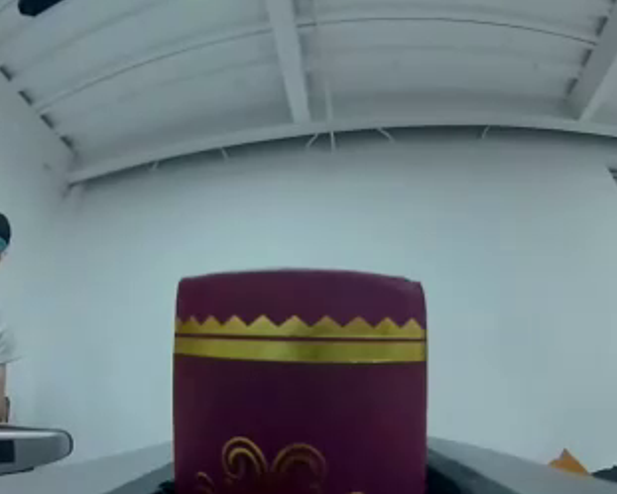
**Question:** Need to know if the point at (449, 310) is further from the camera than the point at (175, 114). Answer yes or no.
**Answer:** No.

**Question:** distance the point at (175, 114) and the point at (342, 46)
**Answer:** 1.16m.

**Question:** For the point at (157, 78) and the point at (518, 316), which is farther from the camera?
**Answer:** The point at (157, 78).

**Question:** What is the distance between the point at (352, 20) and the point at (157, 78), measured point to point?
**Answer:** 1.20m.

